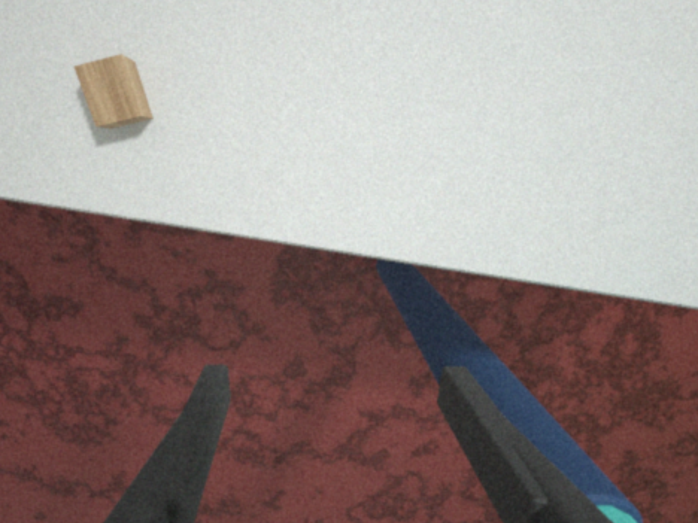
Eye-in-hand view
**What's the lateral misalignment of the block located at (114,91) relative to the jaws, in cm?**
11.1 cm to the left

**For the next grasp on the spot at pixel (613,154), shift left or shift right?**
right

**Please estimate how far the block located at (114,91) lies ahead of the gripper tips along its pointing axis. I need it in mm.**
122 mm

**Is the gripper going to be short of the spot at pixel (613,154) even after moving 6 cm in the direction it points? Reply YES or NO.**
YES

